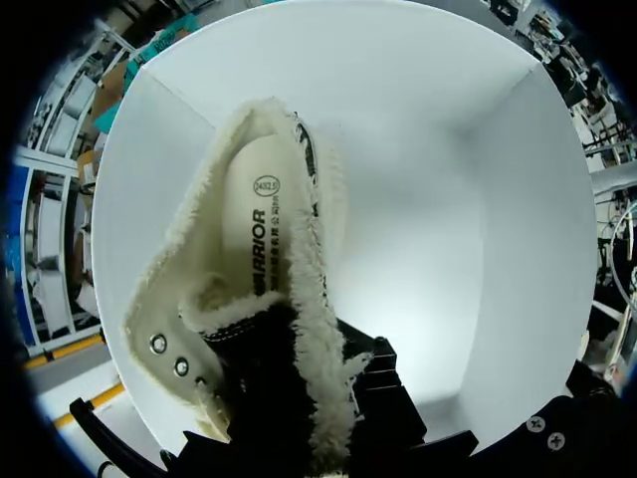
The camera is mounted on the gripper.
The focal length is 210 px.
The z-distance from the camera to point 381,118 is 0.177 m.
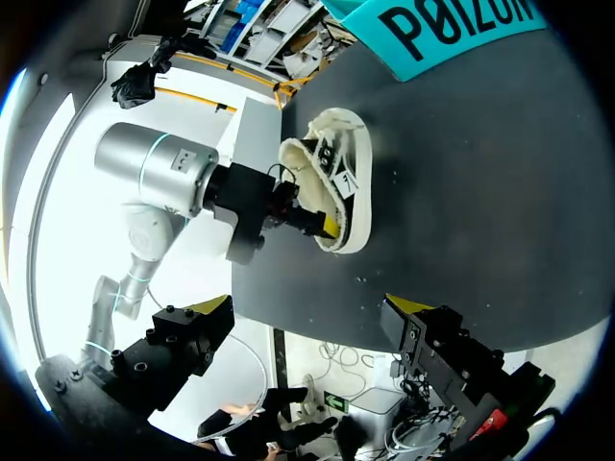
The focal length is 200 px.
The z-distance from the camera to point 332,248 is 0.284 m.
